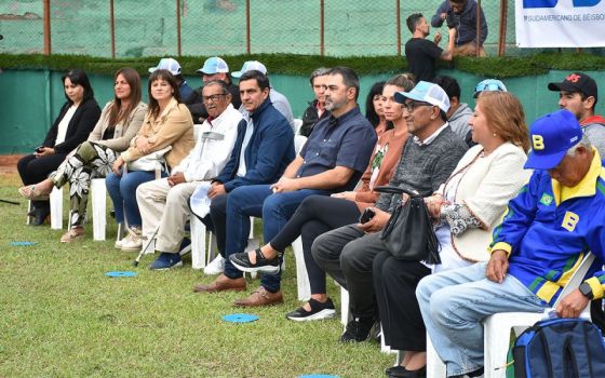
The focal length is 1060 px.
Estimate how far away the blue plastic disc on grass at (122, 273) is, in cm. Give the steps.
Endpoints: (104, 273), (136, 273)
True size ≈ 22.4 cm
Size in the image = 136 − 104 = 32 px
Depth = focal length × true size / size in the image = 1060 × 22.4 / 32 = 742.0 cm
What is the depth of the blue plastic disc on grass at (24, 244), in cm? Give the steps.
Endpoints: (10, 243), (35, 243)
True size ≈ 20.8 cm
Size in the image = 35 − 10 = 25 px
Depth = focal length × true size / size in the image = 1060 × 20.8 / 25 = 881.9 cm
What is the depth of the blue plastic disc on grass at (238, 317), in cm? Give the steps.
Endpoints: (222, 318), (259, 318)
True size ≈ 20.7 cm
Size in the image = 259 − 222 = 37 px
Depth = focal length × true size / size in the image = 1060 × 20.7 / 37 = 593.0 cm
